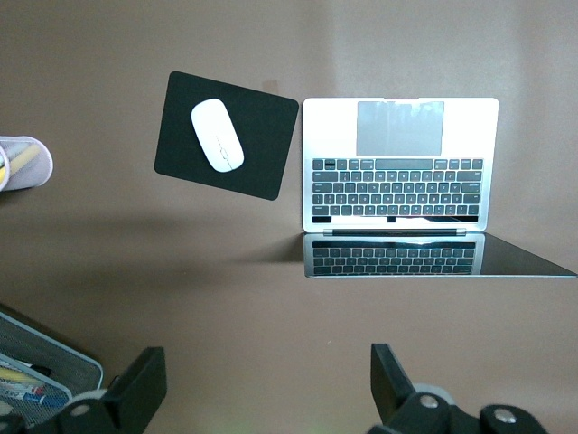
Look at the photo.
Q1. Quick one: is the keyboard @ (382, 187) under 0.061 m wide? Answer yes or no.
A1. No

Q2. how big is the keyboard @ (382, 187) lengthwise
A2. ~27.0 cm

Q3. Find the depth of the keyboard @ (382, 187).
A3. ~55.9 cm

